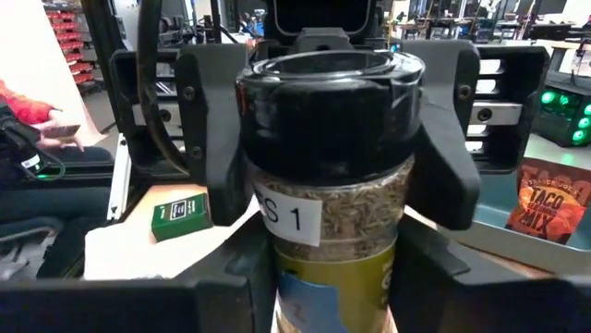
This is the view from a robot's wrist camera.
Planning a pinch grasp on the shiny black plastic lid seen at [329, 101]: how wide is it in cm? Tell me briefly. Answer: About 3.8 cm.
